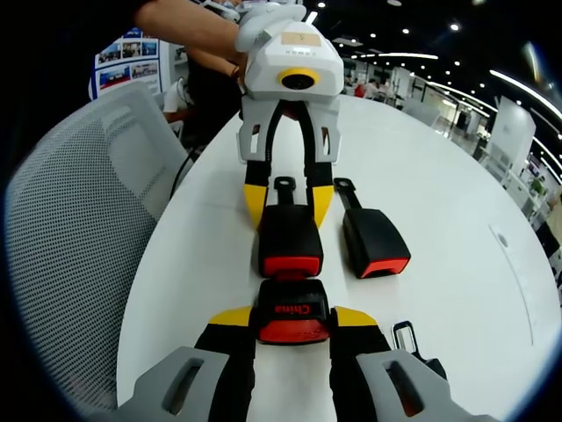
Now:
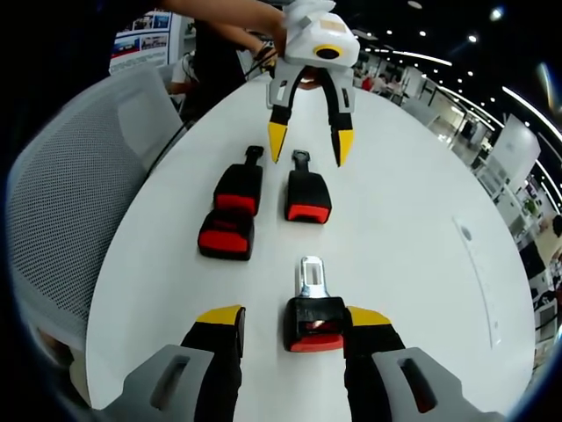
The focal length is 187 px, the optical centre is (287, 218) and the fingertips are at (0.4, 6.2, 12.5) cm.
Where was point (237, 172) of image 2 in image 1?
[273, 221]
